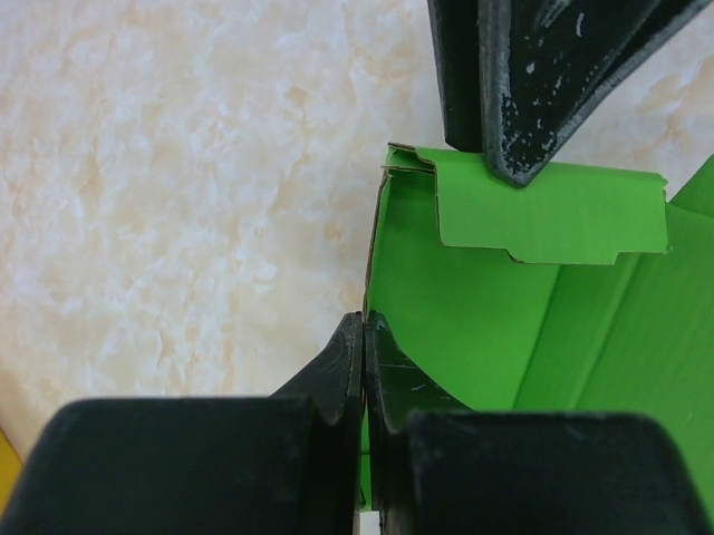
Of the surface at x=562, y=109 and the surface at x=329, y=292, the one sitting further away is the surface at x=329, y=292.
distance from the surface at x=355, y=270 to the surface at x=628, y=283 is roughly 17.3 centimetres
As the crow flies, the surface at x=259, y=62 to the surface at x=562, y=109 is 30.6 centimetres.
